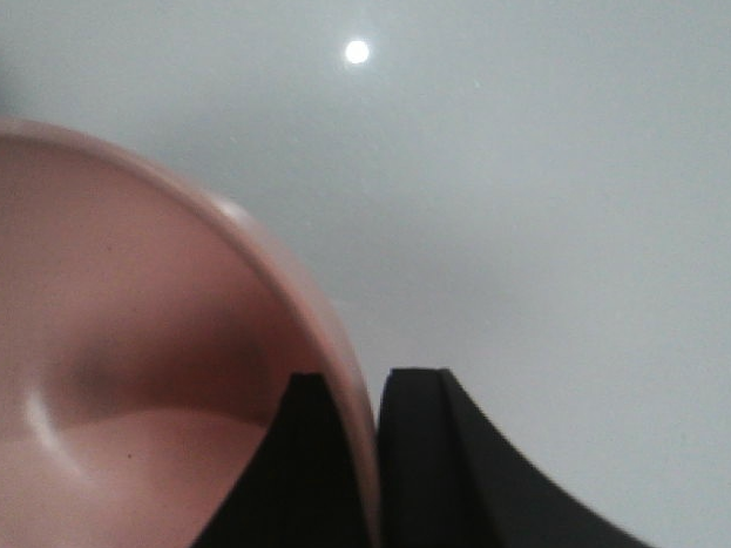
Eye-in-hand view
Which of the two, the surface at (21, 319) or the surface at (528, 495), is further from the camera?
the surface at (21, 319)

Camera distance of the surface at (164, 362)? A rough figure will do. Don't use digits.
fifteen centimetres

Is it more than 10 centimetres from the camera to the surface at (503, 525)? Answer yes or no.
no

What's the z-distance of the surface at (573, 21) from the camera? A rough figure will do. Don't use digits.
twenty-nine centimetres

Estimate how far from the lens the surface at (82, 26) is. A rough figure will do. Don't use digits.
thirty-two centimetres

what is distance of the surface at (61, 282) to the camera
A rough figure will do. Don't use digits.
fourteen centimetres

Checking: how far is the surface at (503, 525) from the surface at (61, 282)? A rough figure will do. Don't use digits.
twelve centimetres

